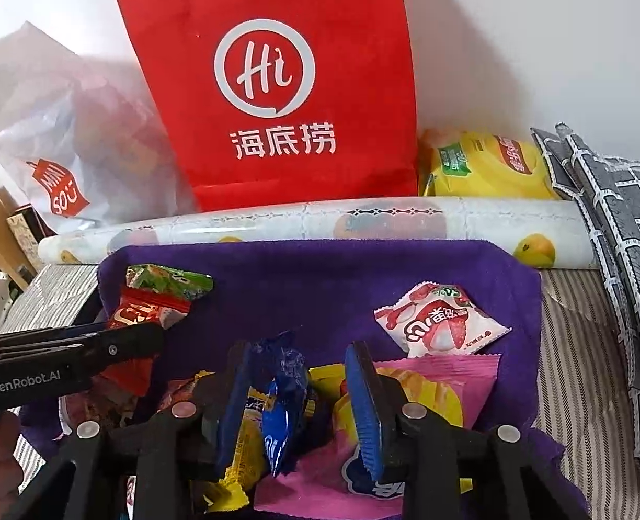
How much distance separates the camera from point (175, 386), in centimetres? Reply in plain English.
The camera is separated from point (175, 386) by 19.5 centimetres.

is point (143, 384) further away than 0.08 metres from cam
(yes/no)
yes

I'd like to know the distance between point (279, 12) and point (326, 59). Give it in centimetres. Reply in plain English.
A string stretched from point (279, 12) to point (326, 59) would measure 5.1 centimetres.

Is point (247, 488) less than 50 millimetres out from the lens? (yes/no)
no

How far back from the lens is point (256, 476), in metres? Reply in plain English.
The z-distance from the camera to point (256, 476) is 0.112 metres.

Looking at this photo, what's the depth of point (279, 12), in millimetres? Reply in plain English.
Point (279, 12) lies at roughly 178 millimetres from the camera.

